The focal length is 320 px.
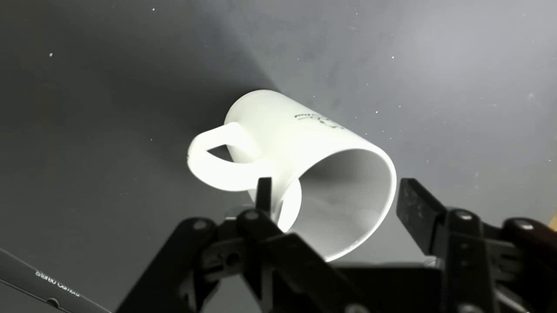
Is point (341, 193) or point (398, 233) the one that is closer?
point (341, 193)

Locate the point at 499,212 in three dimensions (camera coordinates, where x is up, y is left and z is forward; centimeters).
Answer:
(-9.6, -38.5, 56.1)

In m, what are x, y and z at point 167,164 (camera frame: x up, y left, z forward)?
(-0.005, 0.093, 0.264)

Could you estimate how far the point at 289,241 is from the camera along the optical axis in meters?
0.097

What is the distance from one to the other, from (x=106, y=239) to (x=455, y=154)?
1.371ft

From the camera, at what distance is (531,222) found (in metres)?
0.114

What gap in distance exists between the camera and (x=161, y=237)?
29.5 cm

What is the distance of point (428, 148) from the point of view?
39.6 cm

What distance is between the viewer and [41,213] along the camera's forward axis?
0.792ft

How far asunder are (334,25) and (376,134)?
131mm

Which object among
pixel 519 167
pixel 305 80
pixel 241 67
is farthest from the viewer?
pixel 519 167

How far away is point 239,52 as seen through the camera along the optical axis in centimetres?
24.5

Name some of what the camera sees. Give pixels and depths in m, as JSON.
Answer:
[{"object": "white mug", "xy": [292, 206], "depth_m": 0.163}]

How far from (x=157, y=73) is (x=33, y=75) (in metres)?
0.073

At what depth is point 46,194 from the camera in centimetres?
23.6

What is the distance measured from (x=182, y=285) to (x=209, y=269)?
0.090 feet

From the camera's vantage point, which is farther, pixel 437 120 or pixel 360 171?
pixel 437 120

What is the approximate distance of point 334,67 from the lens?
0.286 m
